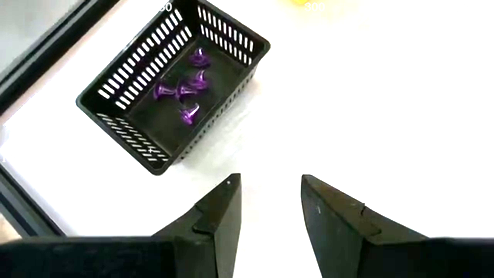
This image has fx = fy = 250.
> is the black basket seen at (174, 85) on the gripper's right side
no
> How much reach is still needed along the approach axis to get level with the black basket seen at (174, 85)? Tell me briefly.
That'd be 18.6 cm.
